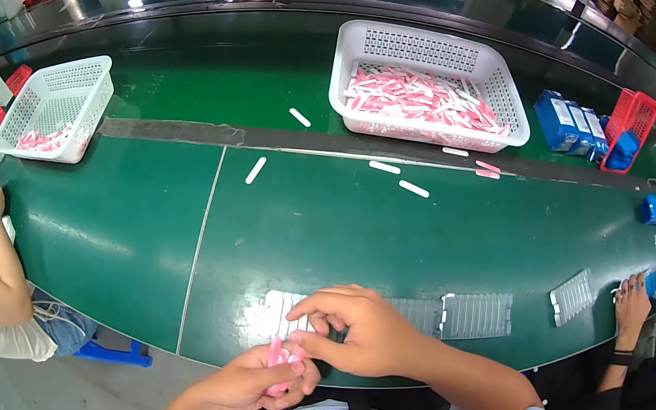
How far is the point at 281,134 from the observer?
1.618ft

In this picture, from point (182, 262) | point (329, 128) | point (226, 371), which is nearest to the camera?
point (226, 371)

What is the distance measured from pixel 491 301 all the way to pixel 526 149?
358 mm

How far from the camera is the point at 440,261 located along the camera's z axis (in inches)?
16.65

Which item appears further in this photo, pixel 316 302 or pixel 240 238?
pixel 240 238

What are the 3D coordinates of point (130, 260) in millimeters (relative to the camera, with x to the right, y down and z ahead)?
(-306, 99, 394)

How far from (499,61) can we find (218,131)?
58.5 cm

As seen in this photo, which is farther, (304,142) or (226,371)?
(304,142)

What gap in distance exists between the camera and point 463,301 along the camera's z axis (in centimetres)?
38.9

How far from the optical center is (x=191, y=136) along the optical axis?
48.5 cm

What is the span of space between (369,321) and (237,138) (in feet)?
1.21

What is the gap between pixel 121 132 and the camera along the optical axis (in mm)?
484

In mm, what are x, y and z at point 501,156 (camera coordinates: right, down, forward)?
(335, -81, 504)

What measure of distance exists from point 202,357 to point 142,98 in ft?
1.72

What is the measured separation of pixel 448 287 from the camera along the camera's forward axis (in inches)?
16.10

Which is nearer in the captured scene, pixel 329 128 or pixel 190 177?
pixel 190 177

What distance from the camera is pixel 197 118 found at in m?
0.51

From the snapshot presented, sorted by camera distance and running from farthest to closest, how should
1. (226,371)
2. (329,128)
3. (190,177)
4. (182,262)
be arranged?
(329,128) > (190,177) > (182,262) > (226,371)

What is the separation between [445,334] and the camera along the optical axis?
1.216 ft

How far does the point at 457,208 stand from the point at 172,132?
51.2 centimetres

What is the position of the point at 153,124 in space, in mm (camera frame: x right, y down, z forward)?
(-335, -146, 492)

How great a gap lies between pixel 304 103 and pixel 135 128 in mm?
339

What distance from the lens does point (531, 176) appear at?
1.591ft
